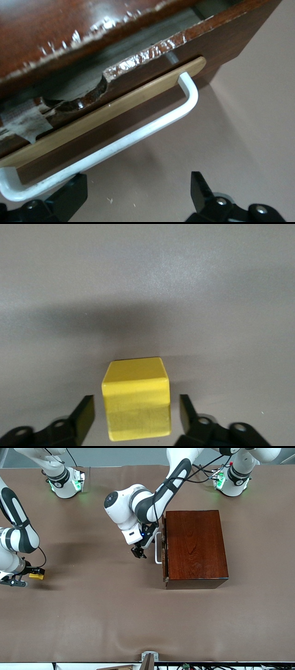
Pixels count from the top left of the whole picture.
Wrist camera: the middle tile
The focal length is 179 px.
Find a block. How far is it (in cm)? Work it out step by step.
Position in the image: (136, 404)
Opposite edges: (104, 402), (169, 395)
Size in pixels = √((169 − 104)² + (402 − 395)²) = 65 px
True size ≈ 4.7 cm
Distance from the camera = focal length × true size ÷ size in pixels = 179 × 4.7 ÷ 65 = 12.9 cm
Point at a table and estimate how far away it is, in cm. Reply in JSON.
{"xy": [147, 279], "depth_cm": 15.9}
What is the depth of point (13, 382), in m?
0.171
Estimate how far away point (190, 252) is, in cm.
15.6
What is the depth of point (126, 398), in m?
0.127
